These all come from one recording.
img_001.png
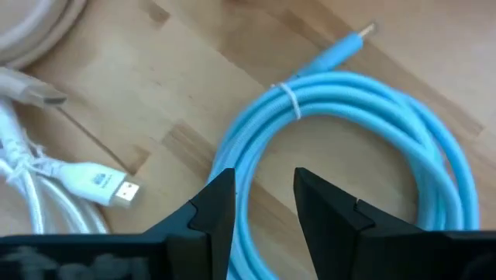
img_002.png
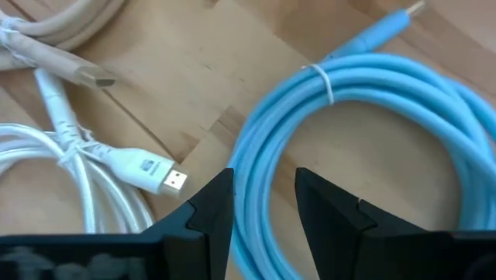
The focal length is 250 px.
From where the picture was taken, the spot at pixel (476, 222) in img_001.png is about 11.5 centimeters away.
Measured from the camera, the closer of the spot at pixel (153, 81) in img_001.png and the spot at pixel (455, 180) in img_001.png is the spot at pixel (455, 180) in img_001.png.
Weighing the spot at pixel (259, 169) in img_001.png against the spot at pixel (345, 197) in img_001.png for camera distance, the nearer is the spot at pixel (345, 197) in img_001.png.
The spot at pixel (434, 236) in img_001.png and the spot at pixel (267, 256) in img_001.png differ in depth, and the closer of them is the spot at pixel (434, 236) in img_001.png.
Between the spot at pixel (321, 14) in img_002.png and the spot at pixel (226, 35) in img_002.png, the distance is 5.0 centimeters.
